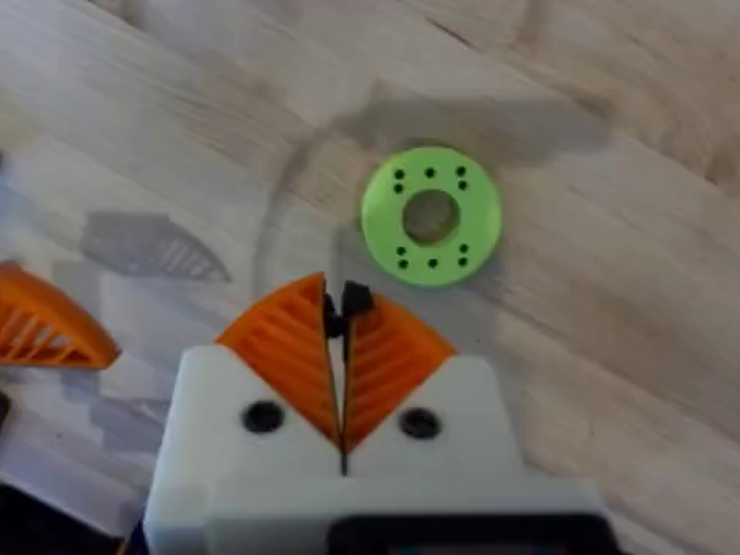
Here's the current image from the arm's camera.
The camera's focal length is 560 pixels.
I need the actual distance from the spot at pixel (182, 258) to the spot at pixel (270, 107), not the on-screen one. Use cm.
~12 centimeters
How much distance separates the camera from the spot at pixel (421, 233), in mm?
I'd say 379 millimeters.
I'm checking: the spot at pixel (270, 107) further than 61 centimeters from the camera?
No
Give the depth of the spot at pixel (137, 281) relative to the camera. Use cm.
Around 39 centimeters.
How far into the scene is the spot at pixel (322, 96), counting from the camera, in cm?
About 36 centimeters from the camera.
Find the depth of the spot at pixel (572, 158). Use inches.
15 inches from the camera.
